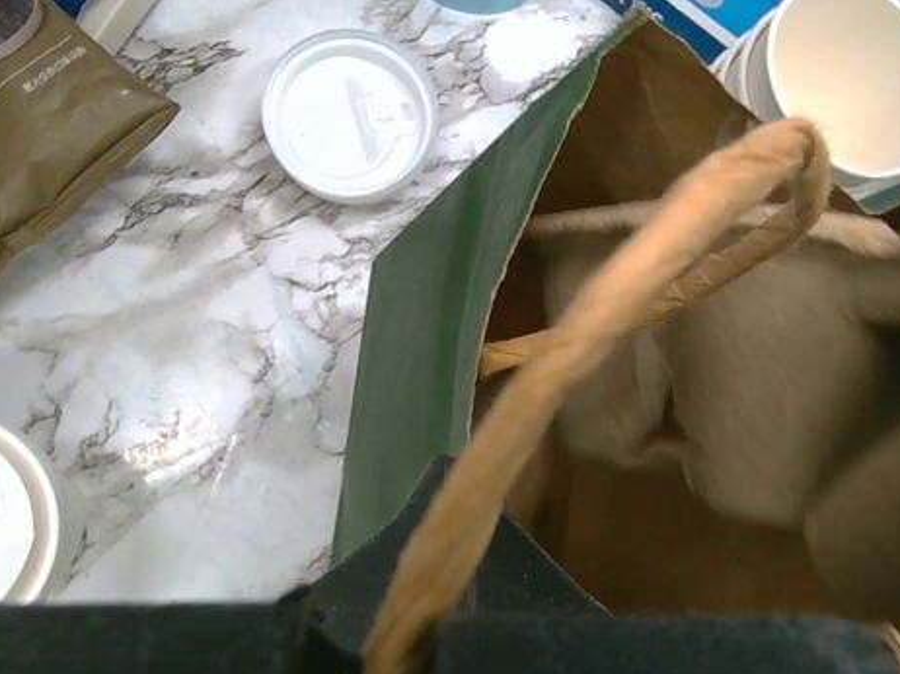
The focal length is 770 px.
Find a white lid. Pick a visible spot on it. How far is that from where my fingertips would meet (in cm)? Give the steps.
Where the fingertips would meet: at (463, 475), depth ≈ 14.9 cm
White lid: at (349, 106), depth ≈ 41.5 cm
Forward = object depth - fingertip depth = 41.5 - 14.9 = 26.6 cm
Right of the fingertips ≈ -7.4 cm
Down from the fingertips ≈ -16.8 cm
Total distance = √(forward² + right² + down²) = √(26.6² + (-7.4)² + (-16.8)²) = 32.3 cm
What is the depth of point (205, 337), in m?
0.396
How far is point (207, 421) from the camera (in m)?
0.390
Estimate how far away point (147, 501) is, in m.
0.376
